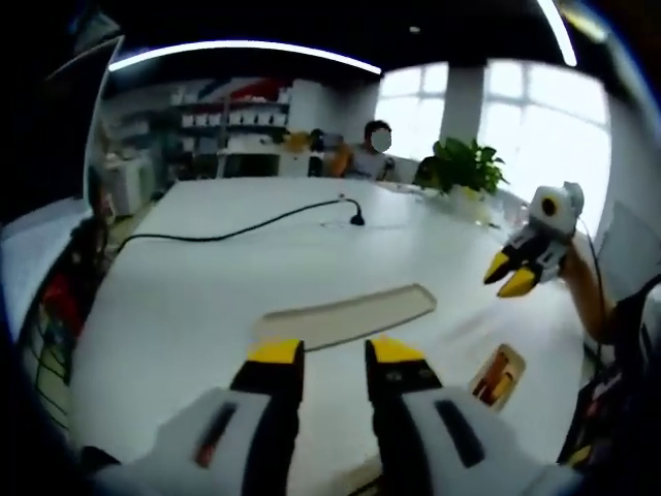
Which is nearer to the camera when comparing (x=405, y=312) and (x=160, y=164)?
(x=405, y=312)

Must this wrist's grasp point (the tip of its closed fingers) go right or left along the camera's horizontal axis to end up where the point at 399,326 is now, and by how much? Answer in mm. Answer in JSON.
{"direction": "right", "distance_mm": 78}

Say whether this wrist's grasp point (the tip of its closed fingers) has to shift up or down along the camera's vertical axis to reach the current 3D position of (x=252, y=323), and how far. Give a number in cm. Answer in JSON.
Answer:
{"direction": "down", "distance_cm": 3.5}

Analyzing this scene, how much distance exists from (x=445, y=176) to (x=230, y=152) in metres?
2.714

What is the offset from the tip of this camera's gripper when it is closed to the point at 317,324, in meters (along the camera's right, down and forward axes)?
(-0.019, 0.038, 0.104)

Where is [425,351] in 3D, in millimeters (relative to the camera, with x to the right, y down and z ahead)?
(98, 119, 206)

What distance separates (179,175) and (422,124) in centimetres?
472.7

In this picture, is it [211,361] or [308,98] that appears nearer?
[211,361]

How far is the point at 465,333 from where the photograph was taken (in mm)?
234

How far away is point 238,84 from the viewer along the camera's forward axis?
3422mm

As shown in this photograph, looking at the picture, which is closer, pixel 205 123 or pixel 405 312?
pixel 405 312

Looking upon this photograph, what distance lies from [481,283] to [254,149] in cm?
297.3

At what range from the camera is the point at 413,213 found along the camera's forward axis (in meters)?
0.718

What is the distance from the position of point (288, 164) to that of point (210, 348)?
2.888 m

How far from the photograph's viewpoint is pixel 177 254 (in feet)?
0.953

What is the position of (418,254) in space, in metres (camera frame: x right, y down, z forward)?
(0.171, 0.019, 0.428)

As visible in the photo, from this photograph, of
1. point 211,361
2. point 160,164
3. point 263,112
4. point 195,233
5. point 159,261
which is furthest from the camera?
point 263,112

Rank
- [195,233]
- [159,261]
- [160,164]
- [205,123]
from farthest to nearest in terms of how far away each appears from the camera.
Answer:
[205,123] > [160,164] > [195,233] > [159,261]

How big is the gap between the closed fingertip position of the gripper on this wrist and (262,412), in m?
0.076

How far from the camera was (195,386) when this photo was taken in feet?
0.416

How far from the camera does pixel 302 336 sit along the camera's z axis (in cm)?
21.0

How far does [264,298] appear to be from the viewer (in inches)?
9.94

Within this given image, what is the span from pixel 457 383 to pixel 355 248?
295 millimetres

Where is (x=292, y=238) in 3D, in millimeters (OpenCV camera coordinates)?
(-85, -14, 412)

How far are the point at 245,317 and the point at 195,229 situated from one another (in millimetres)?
270

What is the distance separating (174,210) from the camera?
0.450 m

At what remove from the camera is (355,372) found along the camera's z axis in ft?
0.586
